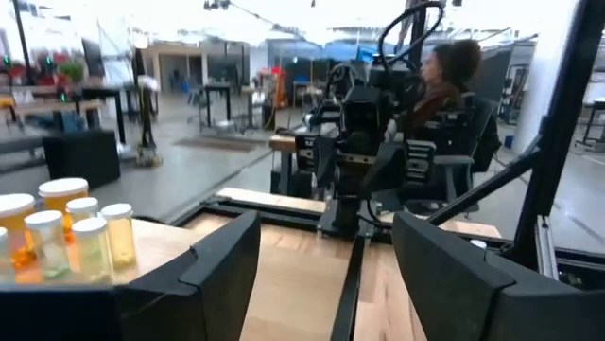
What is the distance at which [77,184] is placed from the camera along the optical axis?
35.4 cm

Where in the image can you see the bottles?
(48, 245)

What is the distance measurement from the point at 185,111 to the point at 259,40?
1815 mm

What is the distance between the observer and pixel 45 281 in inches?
11.26

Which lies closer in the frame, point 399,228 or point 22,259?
point 399,228

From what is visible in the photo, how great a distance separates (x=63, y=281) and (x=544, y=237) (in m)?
0.729

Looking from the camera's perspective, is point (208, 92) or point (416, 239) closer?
point (416, 239)

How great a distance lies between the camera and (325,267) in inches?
13.23

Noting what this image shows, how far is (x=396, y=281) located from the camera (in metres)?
0.551

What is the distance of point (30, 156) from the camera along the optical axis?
10.062 ft

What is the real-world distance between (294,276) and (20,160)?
3905mm

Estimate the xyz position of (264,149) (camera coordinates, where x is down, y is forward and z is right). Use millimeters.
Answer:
(-373, 4833, -636)

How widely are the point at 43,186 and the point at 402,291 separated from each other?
533 millimetres

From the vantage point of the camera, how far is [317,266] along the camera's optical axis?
33.5 cm

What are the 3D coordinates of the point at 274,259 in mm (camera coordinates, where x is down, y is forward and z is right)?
(97, 346, -34)

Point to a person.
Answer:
(455, 66)

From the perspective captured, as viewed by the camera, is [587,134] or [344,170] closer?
[344,170]

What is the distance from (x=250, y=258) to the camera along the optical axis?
9.1cm

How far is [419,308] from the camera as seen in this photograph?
8.7 cm
